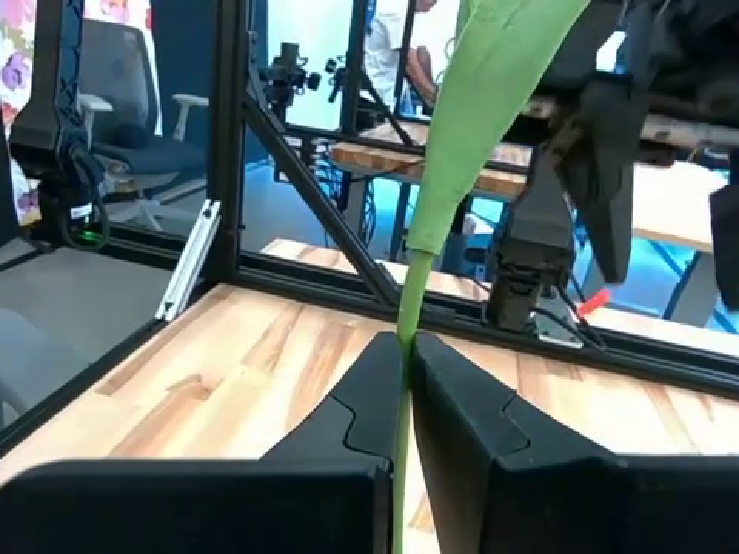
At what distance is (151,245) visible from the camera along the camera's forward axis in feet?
2.232

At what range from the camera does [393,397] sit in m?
0.075

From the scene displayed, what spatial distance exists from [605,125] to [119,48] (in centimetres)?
307.1

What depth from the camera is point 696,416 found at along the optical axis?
0.511m

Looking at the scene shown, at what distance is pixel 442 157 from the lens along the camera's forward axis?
9.5 centimetres

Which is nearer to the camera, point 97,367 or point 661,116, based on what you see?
point 661,116

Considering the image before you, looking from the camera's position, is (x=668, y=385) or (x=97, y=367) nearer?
(x=97, y=367)

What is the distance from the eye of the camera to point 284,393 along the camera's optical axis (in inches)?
17.98

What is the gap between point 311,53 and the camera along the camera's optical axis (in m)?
1.927

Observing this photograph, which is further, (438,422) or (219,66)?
(219,66)

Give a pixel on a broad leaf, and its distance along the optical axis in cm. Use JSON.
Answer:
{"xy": [484, 93], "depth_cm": 9.1}

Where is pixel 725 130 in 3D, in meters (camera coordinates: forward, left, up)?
(0.227, -0.163, 0.067)

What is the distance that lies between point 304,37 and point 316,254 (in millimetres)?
1481

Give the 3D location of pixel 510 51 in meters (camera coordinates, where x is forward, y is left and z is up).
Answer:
(0.089, -0.025, 0.040)

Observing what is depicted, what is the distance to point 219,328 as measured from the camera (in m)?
0.544

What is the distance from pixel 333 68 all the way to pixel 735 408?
176.0cm

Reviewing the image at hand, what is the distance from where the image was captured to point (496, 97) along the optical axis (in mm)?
91

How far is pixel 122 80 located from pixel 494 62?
121.41 inches
